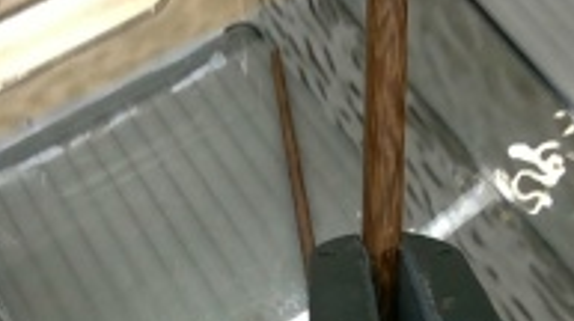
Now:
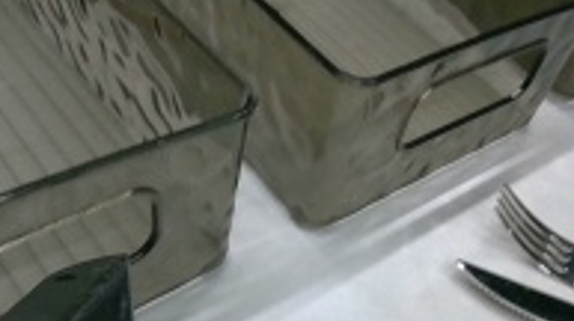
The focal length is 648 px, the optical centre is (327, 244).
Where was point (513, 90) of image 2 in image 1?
out of view
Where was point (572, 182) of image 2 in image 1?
out of view
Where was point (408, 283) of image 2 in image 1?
out of view
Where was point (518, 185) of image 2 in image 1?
out of view
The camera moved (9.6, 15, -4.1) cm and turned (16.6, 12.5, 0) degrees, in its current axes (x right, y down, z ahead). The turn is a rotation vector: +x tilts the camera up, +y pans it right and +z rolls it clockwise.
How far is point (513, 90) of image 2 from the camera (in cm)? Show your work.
In image 1: out of view, so can't triangulate
Estimated depth: about 29.1 cm
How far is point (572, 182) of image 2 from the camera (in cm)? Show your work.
In image 1: out of view, so can't triangulate
Estimated depth: about 31.1 cm
